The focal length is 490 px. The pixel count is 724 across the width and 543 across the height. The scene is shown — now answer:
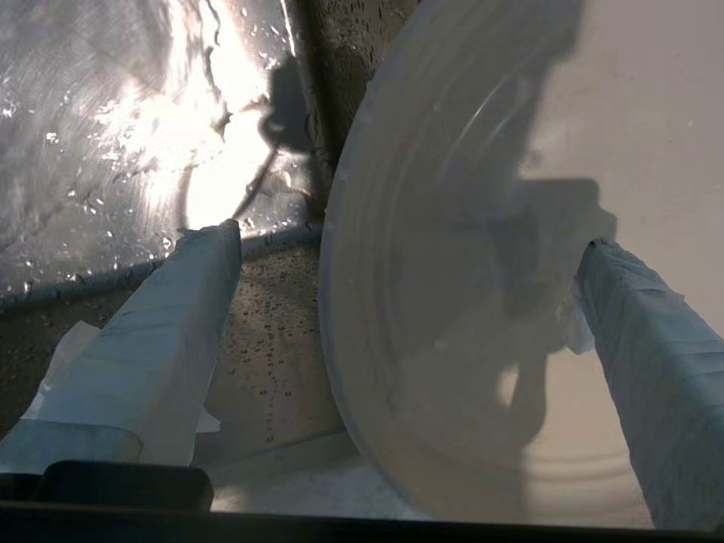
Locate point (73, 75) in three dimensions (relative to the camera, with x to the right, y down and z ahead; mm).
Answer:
(-180, -122, 300)

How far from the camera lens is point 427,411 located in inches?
6.19

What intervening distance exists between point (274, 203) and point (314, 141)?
5.1 cm

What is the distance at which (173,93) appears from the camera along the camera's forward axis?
1.024 feet

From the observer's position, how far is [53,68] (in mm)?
297

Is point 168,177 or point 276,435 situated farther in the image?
point 168,177

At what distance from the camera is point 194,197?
334 millimetres

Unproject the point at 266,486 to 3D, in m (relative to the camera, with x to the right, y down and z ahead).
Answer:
(-0.034, 0.076, 0.171)

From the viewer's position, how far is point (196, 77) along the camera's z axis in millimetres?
312

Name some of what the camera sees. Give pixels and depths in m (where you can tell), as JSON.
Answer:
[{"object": "cream-white plate", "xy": [671, 136]}, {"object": "sink", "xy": [30, 136], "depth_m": 0.305}]

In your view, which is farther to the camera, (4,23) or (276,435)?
(4,23)

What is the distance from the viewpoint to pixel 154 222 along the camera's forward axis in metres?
0.334

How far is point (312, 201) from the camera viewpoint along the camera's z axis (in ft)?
1.136

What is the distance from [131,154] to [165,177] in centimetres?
2.5

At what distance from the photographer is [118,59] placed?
302 millimetres

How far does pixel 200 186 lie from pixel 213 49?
0.088 meters

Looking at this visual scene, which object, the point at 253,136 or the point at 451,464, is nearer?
the point at 451,464
